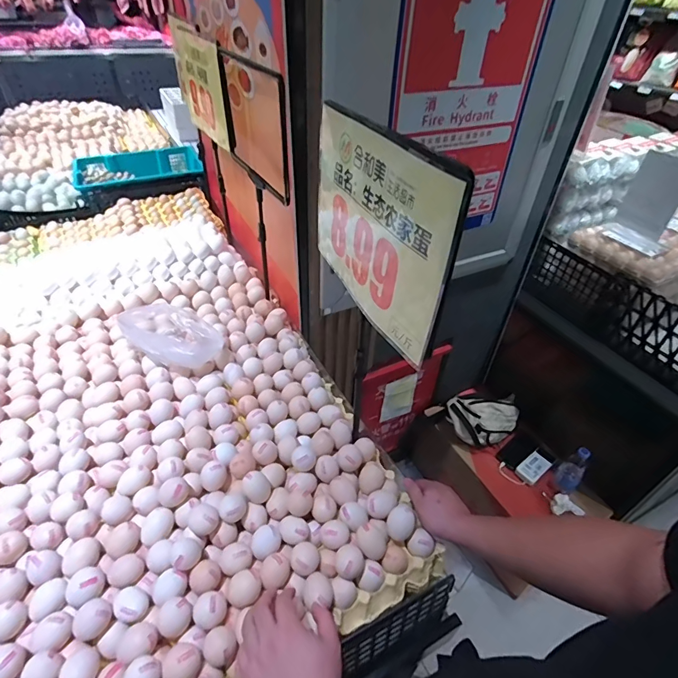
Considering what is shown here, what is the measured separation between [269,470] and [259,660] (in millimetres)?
282

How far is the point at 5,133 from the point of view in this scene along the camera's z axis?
7.011ft

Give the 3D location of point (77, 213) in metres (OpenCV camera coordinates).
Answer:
(-0.947, -0.456, 1.497)

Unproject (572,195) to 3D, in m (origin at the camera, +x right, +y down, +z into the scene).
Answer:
(0.691, -0.425, 1.221)

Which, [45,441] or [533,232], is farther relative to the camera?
[533,232]

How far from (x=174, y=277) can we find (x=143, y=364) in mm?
351

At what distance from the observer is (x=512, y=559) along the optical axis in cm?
53.4

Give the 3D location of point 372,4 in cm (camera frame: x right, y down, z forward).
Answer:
(5.4, -54.3, 67.1)

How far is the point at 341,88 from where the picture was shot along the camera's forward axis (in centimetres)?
71.5

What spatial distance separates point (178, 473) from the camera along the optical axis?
0.686 m

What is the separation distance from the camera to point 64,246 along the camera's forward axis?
1.376m

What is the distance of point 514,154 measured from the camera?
102.2 cm

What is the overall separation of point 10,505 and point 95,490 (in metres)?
0.132

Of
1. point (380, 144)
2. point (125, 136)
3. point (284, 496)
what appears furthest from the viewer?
point (125, 136)

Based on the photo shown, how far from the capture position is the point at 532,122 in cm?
98.8

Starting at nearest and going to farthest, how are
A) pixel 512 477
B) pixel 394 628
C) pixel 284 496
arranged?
pixel 394 628
pixel 284 496
pixel 512 477

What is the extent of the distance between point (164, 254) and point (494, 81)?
3.015 ft

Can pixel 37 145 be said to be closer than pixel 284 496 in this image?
No

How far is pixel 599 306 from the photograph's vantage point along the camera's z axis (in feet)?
3.878

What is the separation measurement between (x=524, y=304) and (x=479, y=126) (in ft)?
2.276

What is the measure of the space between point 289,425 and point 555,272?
98.4cm

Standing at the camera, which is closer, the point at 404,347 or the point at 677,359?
the point at 404,347

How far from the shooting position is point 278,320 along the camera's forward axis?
1023 mm
